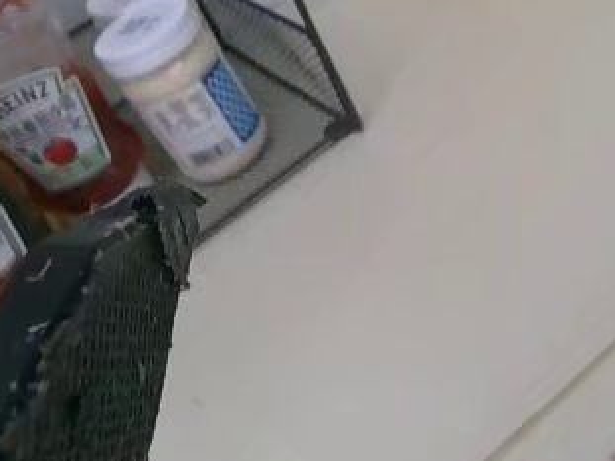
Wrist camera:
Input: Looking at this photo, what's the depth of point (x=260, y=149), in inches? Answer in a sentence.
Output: The depth of point (x=260, y=149) is 17.8 in.
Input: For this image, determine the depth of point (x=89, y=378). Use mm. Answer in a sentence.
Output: The z-distance from the camera to point (x=89, y=378) is 75 mm.
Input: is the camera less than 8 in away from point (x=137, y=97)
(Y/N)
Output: N
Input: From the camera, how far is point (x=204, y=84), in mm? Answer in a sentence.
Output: Point (x=204, y=84) sits 413 mm from the camera.
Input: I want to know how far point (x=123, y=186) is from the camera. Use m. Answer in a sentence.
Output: In camera coordinates, point (x=123, y=186) has a depth of 0.448 m.
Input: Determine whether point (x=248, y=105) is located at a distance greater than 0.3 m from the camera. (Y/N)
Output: Y
